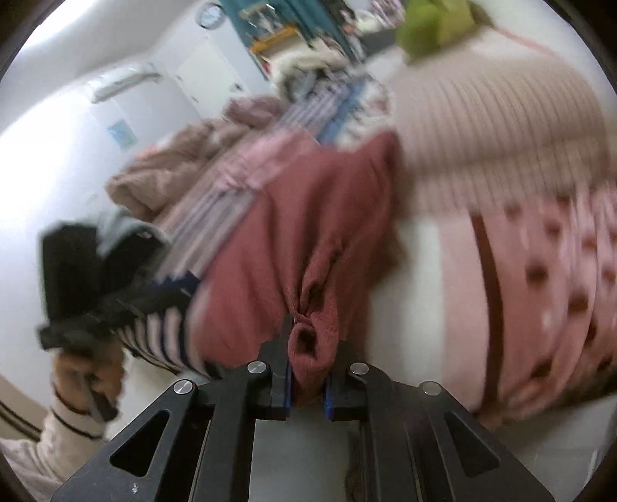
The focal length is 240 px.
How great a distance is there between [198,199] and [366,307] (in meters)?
0.662

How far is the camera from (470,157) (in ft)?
0.494

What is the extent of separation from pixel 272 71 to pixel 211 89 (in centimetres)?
185.4

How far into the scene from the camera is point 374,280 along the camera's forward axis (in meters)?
0.171

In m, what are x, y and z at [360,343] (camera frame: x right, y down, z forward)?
(0.038, 0.054, 0.150)

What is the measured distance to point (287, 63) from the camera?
4.399 feet

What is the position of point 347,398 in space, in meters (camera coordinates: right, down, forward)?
(0.015, 0.046, 0.070)

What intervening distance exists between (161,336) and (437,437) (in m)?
0.379

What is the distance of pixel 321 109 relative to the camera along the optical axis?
0.750 metres

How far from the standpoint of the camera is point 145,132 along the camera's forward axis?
2183mm

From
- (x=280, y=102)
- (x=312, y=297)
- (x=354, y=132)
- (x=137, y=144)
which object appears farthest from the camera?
(x=137, y=144)

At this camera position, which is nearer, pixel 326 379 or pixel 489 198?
pixel 326 379

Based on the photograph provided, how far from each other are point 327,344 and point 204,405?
0.052m

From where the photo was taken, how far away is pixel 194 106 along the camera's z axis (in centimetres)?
283.1

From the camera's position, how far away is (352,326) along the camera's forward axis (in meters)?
0.157

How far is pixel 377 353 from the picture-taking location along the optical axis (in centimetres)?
14.2

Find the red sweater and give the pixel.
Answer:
(309,247)

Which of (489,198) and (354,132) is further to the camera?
(354,132)
